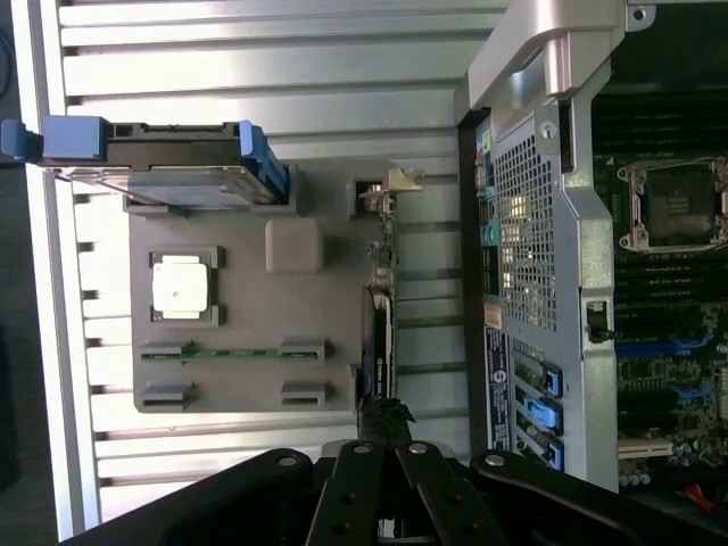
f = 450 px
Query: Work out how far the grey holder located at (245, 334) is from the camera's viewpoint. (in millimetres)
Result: 370 mm
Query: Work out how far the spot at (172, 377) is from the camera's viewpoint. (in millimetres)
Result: 369 mm
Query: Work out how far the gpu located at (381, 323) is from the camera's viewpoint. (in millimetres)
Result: 294 mm
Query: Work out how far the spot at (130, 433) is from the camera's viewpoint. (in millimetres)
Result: 379 mm
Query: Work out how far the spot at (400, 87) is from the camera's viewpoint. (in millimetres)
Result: 371 mm
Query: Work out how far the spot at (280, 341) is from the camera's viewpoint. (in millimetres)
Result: 372 mm
